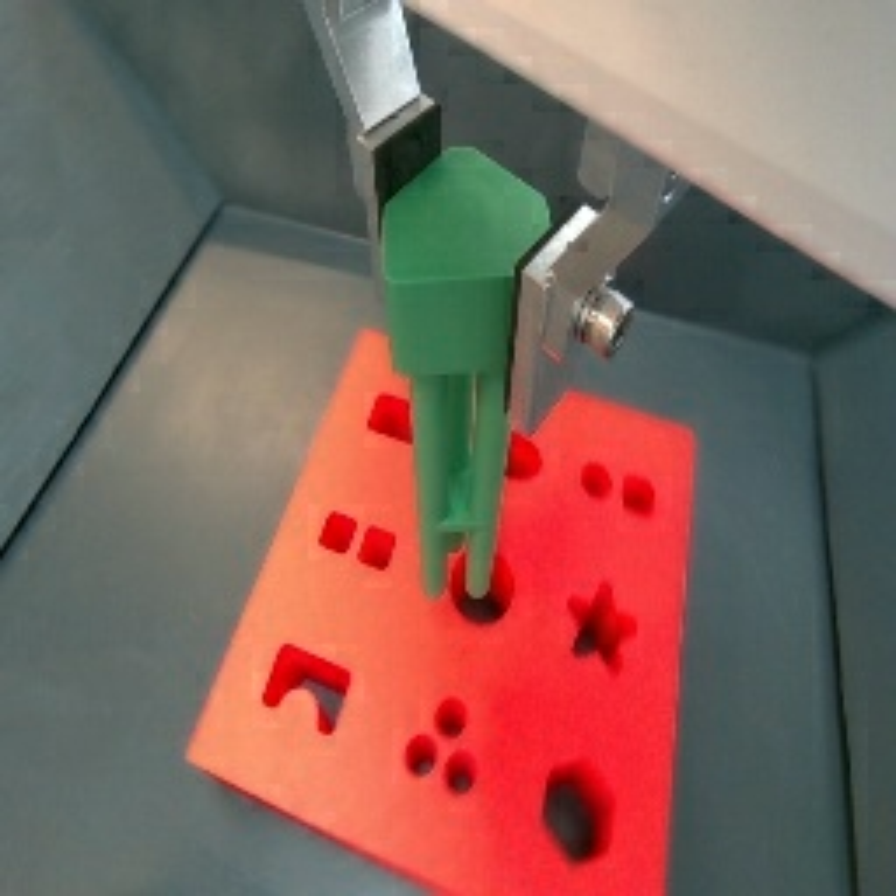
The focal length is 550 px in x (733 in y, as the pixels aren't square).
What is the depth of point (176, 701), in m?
0.329
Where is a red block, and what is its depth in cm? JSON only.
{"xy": [519, 743], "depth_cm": 26.9}
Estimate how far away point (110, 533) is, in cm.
37.8
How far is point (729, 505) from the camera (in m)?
0.380
